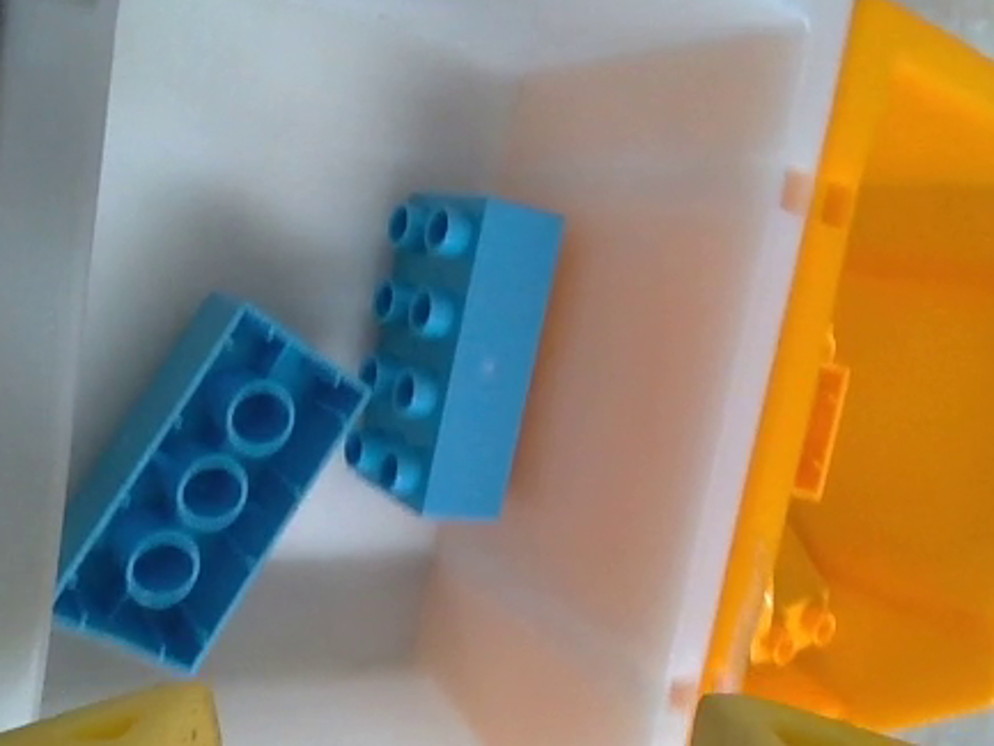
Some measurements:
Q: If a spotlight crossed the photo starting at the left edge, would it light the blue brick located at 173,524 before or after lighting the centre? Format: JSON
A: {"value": "before"}
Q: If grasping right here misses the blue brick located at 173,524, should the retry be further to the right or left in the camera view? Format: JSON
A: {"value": "left"}
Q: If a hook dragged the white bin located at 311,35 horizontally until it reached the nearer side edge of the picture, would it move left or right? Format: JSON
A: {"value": "left"}
